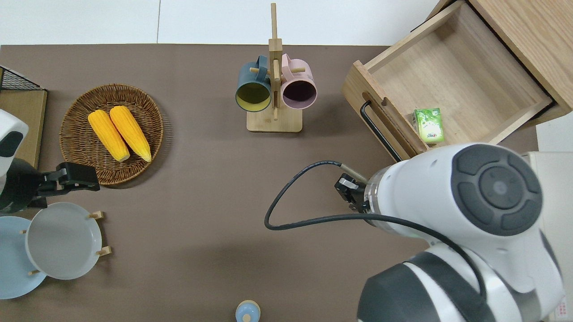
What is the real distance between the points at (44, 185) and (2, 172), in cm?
7.9
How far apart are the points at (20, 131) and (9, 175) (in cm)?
5.8
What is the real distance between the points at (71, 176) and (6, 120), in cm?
10.8
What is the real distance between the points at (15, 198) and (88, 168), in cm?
10.1
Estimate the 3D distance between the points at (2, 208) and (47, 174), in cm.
6.7
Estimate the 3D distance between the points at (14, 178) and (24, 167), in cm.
2.6
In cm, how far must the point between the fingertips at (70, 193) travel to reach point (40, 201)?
4.3
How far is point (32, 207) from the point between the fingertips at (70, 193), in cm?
5.2
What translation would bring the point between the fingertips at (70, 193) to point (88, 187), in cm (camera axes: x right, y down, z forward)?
4.9, -1.2, -2.7
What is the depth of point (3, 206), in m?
0.37
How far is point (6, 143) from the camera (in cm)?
34.3
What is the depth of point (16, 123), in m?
0.35
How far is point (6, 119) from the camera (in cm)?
34.4
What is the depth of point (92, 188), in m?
0.50
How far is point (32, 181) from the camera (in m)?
0.40
